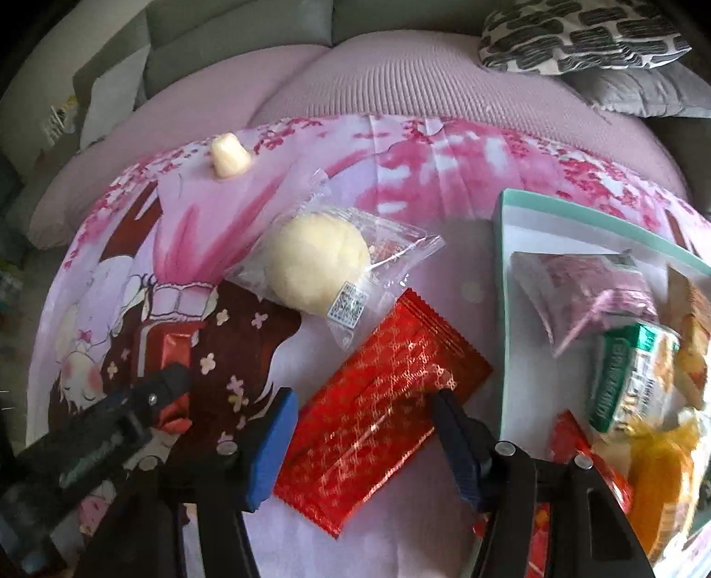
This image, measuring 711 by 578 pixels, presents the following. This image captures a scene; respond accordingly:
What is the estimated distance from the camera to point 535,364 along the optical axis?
0.12m

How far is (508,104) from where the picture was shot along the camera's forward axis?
0.814ft

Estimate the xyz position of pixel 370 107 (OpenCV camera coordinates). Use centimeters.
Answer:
(1.5, -20.8, 27.5)

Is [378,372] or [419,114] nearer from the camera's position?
[378,372]

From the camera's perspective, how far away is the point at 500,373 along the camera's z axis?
10.8 centimetres

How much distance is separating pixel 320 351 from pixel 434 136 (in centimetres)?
20.3

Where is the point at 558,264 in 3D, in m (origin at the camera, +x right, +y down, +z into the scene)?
(0.102, -0.015, 0.117)

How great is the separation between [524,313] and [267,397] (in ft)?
0.48

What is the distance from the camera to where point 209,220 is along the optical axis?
20.6 cm

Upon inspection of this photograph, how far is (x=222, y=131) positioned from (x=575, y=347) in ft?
1.58

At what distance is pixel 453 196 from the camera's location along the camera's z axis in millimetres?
182

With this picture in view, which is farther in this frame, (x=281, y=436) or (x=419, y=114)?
(x=419, y=114)

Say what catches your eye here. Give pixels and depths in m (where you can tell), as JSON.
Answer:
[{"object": "wrapped pale round bun", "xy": [318, 265], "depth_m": 0.128}, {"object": "shiny red foil packet", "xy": [380, 408], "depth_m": 0.115}, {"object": "black-and-white patterned pillow", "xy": [583, 35]}, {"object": "pink-cushioned sofa", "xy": [380, 80], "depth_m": 0.295}, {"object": "teal-rimmed box", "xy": [500, 279], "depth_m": 0.132}, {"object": "grey pillow", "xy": [643, 92]}]

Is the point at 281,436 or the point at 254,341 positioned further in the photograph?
the point at 254,341

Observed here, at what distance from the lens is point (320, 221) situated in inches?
5.61

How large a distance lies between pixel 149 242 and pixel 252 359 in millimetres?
159

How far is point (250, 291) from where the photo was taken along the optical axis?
0.557 ft

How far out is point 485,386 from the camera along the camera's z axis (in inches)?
4.93
